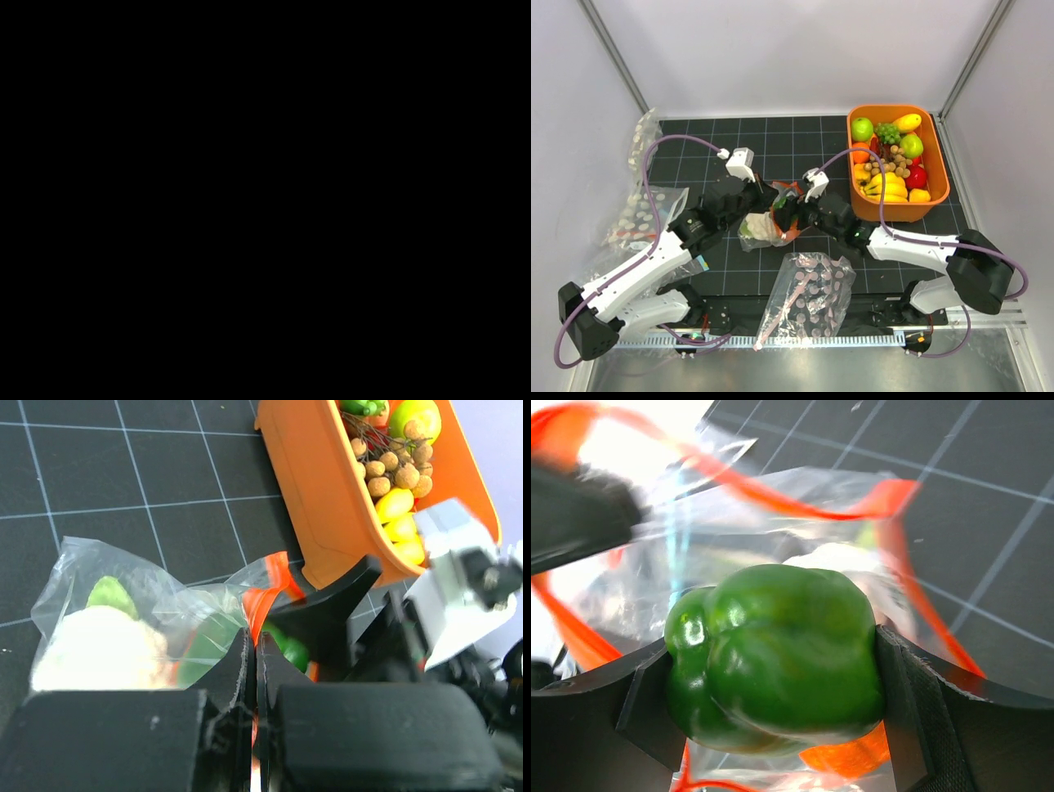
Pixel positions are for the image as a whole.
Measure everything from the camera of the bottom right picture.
**Question:** Report fingertip-to-green bell pepper located at (776, 653) range. Report lengths in centimetres.
**Answer:** Around 6.0 cm, I'd say.

**Question:** What forward advance puts the fingertips level with the zipper located at (776, 504), in centimetres?
**Answer:** Estimated 26.3 cm.

**Question:** pointing line of jaws within 4.6 cm of the zipper located at (776, 504)
**Answer:** no

